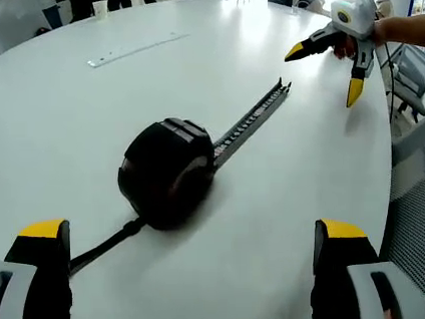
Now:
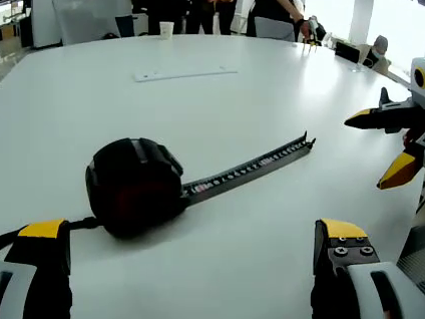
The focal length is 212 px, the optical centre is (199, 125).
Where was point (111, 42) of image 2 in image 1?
[48, 36]
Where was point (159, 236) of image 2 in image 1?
[202, 212]
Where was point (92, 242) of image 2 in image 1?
[140, 249]
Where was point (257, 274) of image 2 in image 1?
[297, 211]
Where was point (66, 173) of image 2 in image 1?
[68, 187]
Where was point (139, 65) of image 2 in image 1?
[87, 50]
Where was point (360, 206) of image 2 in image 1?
[346, 133]
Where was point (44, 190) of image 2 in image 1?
[53, 217]
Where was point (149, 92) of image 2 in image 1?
[112, 74]
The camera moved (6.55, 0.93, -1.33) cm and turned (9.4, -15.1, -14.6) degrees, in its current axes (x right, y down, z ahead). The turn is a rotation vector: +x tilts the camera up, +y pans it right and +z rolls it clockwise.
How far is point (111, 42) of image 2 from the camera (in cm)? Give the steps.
In image 1: (48, 36)
Lens distortion: too large to triangulate
Depth by eye ≈ 89.8 cm
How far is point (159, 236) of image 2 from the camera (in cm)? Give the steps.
In image 1: (202, 212)
Lens distortion: too large to triangulate
Depth by eye ≈ 18.9 cm
